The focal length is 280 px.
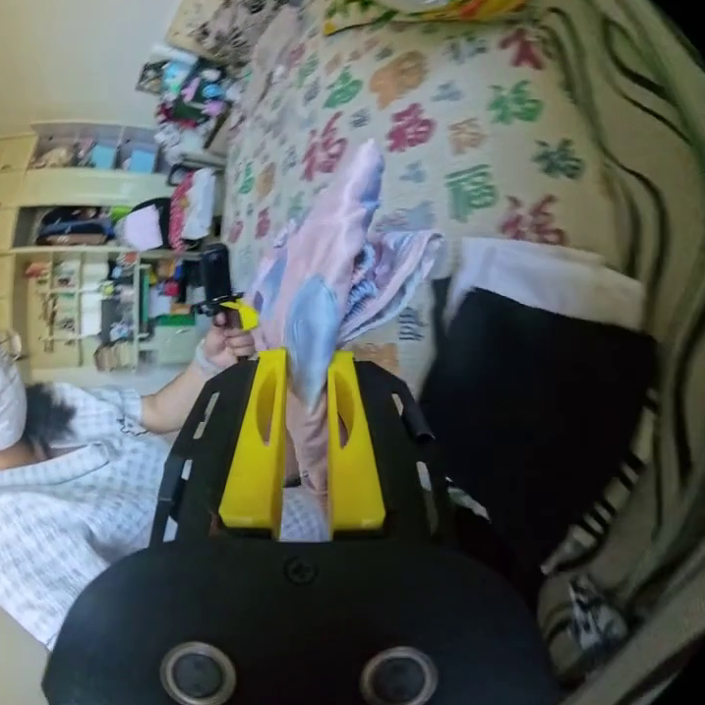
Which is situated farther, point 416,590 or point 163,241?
point 163,241

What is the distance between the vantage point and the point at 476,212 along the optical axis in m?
0.375

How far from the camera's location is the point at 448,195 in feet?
1.315

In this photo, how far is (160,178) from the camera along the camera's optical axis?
1.876 m

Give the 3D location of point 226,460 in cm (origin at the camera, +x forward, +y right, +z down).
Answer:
(6.7, -3.4, 3.0)

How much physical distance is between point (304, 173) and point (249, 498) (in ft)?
2.659

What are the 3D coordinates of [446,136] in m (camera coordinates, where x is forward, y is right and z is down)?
(0.385, 0.176, -0.367)

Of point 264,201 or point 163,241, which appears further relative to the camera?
point 163,241

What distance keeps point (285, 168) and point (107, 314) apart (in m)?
2.455

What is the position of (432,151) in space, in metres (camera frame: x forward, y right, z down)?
(0.408, 0.151, -0.345)

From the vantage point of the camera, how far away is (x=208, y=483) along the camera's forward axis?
0.199 ft

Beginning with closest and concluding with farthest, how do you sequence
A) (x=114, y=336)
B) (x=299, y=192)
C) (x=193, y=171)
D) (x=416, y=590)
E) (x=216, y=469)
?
(x=416, y=590)
(x=216, y=469)
(x=299, y=192)
(x=193, y=171)
(x=114, y=336)

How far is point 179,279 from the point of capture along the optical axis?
224.7 cm

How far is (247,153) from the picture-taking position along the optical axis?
3.204 feet

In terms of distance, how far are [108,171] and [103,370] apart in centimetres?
183.6

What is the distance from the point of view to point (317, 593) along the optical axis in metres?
0.040

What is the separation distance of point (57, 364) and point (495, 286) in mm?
3335

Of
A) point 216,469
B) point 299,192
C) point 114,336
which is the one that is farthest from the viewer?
point 114,336

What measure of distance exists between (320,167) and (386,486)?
74.7cm

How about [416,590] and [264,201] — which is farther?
[264,201]

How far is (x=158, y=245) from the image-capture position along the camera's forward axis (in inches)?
61.72

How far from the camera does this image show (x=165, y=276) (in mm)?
2109

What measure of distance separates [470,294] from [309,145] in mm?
654
